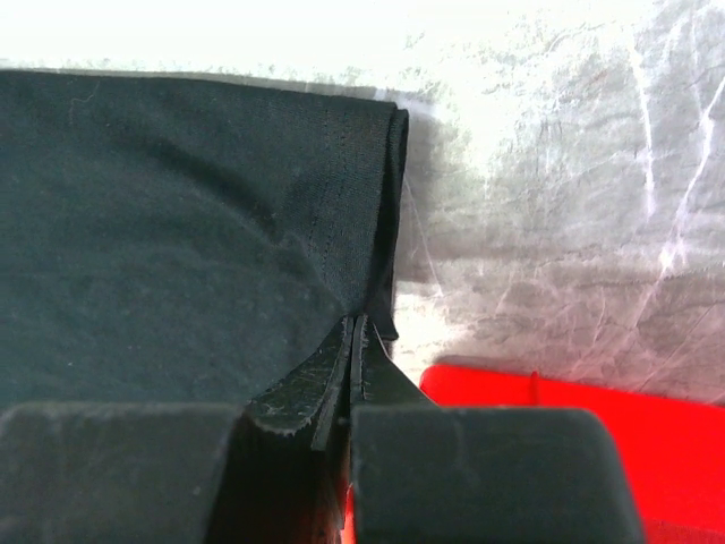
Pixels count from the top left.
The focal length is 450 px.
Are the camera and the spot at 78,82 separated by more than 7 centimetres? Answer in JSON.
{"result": true}
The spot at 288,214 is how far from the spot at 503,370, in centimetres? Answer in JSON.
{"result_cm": 10.9}
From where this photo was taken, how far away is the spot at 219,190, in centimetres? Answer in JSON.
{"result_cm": 16.5}
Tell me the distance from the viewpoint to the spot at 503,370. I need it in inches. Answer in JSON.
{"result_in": 7.4}
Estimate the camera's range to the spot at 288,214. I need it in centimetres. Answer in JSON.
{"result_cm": 16.5}
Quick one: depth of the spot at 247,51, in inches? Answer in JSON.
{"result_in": 5.5}
